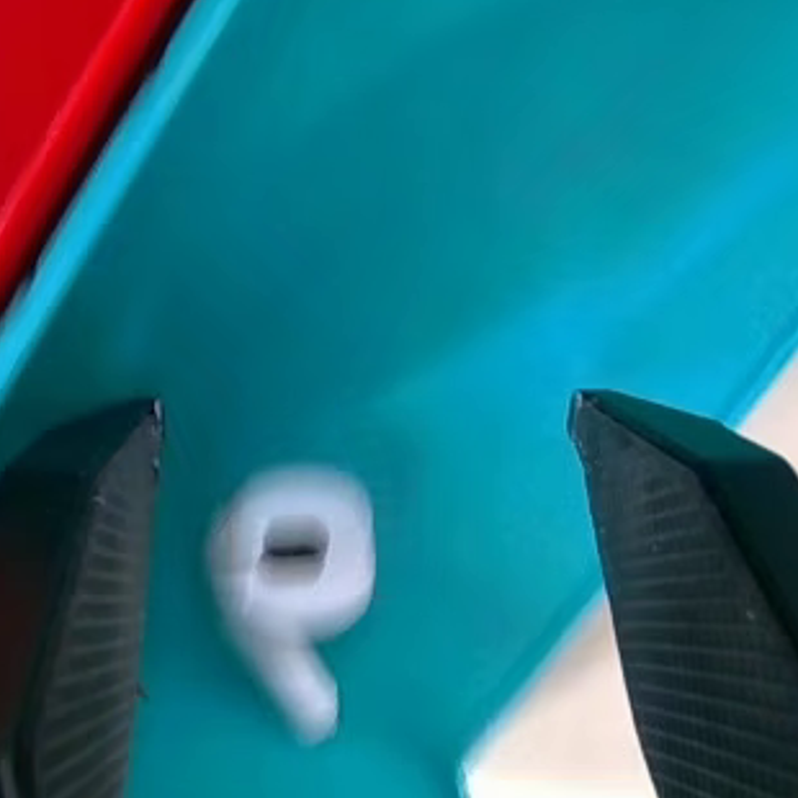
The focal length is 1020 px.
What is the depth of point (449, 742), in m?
0.129
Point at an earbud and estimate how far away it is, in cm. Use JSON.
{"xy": [292, 547], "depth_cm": 11.4}
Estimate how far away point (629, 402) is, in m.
0.097
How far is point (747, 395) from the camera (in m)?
0.124
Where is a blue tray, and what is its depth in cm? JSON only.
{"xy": [413, 104], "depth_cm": 10.3}
